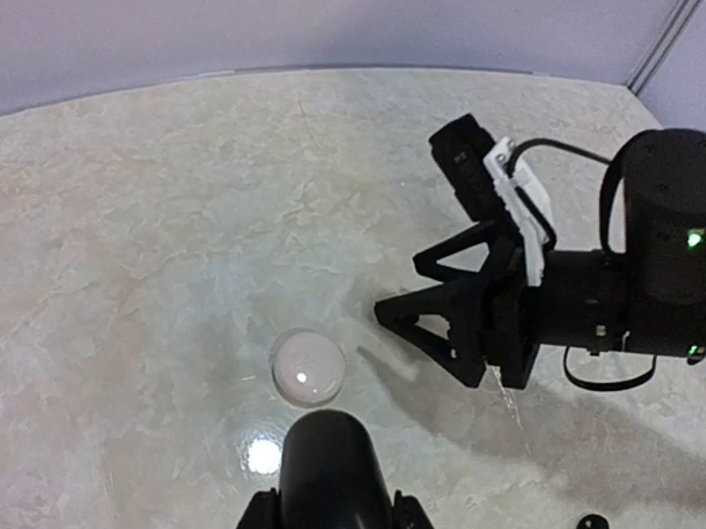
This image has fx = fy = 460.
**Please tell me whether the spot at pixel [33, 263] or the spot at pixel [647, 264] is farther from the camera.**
The spot at pixel [33, 263] sits farther back.

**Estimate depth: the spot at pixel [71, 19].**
36.8 centimeters from the camera.

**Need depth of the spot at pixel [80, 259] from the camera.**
Roughly 32.3 centimeters.

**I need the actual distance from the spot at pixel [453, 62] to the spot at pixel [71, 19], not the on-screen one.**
About 50.2 centimeters, straight-line.

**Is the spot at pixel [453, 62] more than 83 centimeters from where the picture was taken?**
No

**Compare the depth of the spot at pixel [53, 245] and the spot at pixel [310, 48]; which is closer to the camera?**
The spot at pixel [53, 245] is in front.

